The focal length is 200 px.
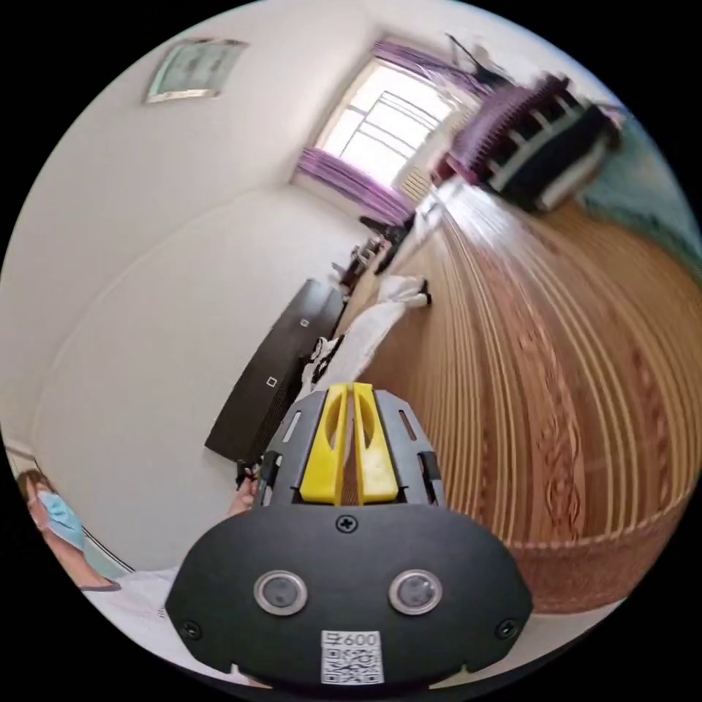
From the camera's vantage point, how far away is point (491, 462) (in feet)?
0.72

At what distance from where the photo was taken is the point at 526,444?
7.15 inches

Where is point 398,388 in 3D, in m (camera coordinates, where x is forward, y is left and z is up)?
(0.545, -0.127, -0.072)

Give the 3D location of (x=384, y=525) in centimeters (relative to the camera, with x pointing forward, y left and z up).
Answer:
(4.3, -0.8, -4.2)

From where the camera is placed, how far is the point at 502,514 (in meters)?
0.16

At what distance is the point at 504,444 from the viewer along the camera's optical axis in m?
0.21

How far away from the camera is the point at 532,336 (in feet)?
0.75

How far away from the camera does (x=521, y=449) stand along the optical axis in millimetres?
186

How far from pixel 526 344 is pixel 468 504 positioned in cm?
24.0

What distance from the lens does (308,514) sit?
1.77 inches

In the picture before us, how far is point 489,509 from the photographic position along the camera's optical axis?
0.18m

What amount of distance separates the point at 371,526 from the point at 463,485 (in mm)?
287

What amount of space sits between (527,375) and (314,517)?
0.995 feet

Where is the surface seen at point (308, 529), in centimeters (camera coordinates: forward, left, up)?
(4.1, 1.1, -4.2)

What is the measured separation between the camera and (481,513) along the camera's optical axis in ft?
0.62
